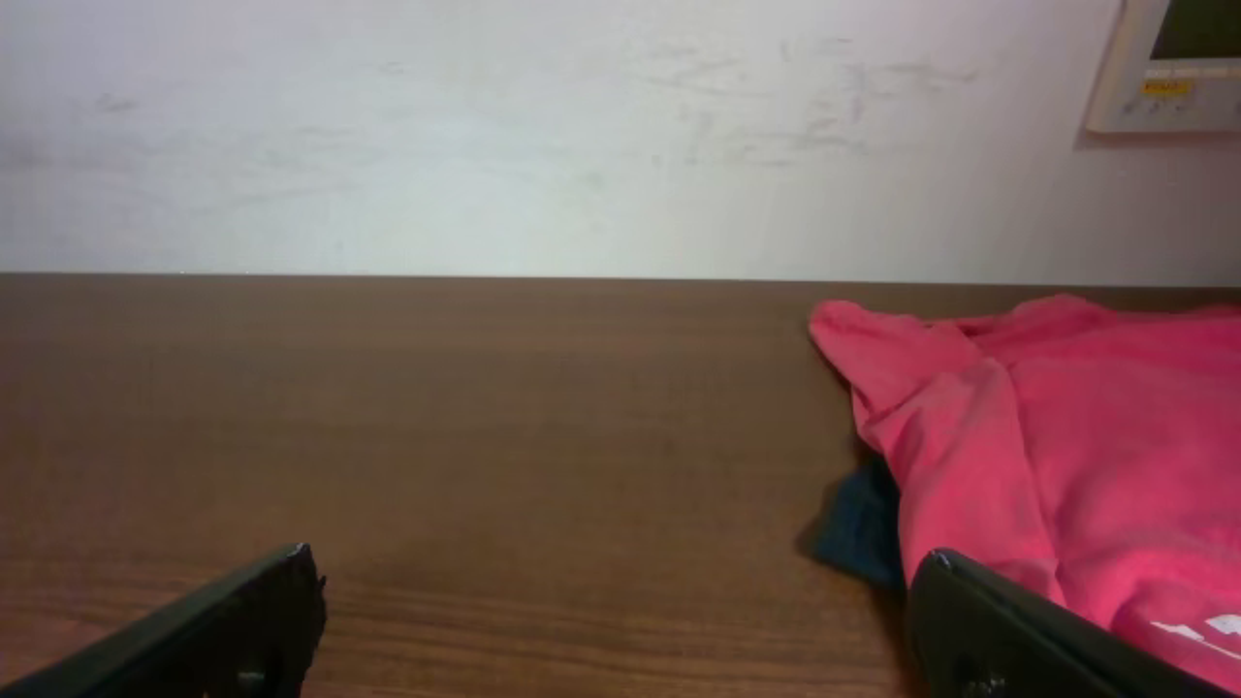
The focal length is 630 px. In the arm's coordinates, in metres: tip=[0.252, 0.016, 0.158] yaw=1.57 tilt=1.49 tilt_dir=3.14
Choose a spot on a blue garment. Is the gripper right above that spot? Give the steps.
Blue garment: at (859, 528)
Going straight down, the gripper lands: below the picture
Gap right in the picture ≈ 0.123 m
Gap up in the picture ≈ 0.176 m
Picture right, in the arm's axes = (cos(yaw), sin(yaw)) = (cos(1.57), sin(1.57)) = (0.001, 1.000)
Picture up, in the arm's axes = (-sin(yaw), cos(yaw)) = (-1.000, 0.001)
Move = gap right × picture right + gap up × picture up = 0.123 × (0.001, 1.000) + 0.176 × (-1.000, 0.001) = (-0.176, 0.123) m
Target = tip + move = (0.252, 0.016) + (-0.176, 0.123) = (0.076, 0.139) m
Distance to move = √((-0.176)² + 0.123²) = 0.215 m
Lined up (within 0.02 m)? 0.215 ≥ 0.02, so no
